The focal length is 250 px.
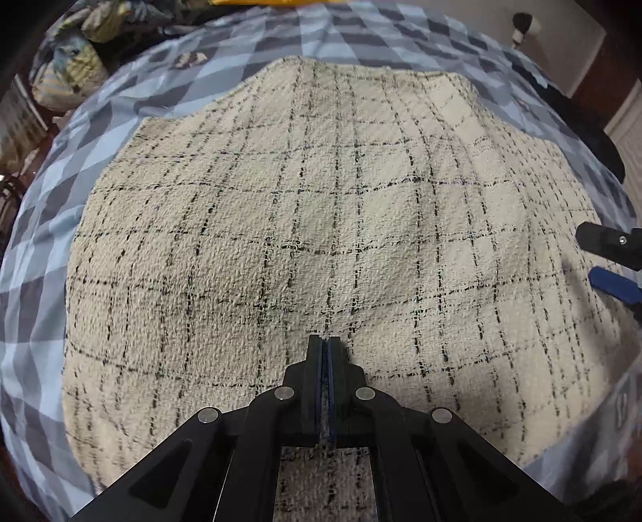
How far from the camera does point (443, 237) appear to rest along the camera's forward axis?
11.8cm

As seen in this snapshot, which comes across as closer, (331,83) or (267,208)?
(267,208)

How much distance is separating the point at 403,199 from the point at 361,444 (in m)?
0.114

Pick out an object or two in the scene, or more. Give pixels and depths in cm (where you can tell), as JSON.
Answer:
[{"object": "cream tweed garment", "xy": [321, 225], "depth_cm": 12.2}, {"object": "blue-and-grey checked bedspread", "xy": [40, 225]}]

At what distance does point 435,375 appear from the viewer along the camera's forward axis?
99 millimetres

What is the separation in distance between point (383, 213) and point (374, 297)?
1.72 inches

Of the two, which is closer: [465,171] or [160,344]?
[160,344]

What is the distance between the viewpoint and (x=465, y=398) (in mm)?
92

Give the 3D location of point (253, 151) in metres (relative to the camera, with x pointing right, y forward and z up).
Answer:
(-0.046, 0.141, 0.082)

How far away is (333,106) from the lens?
0.499 ft

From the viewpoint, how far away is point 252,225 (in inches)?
4.60

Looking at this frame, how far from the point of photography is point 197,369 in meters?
0.094

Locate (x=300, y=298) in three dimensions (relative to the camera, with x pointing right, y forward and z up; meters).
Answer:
(-0.011, 0.112, -0.009)

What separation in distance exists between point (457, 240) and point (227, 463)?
138mm

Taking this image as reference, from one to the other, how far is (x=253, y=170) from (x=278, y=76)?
108 mm

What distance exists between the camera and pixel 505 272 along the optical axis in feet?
0.353

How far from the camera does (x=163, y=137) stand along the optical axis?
0.484 ft
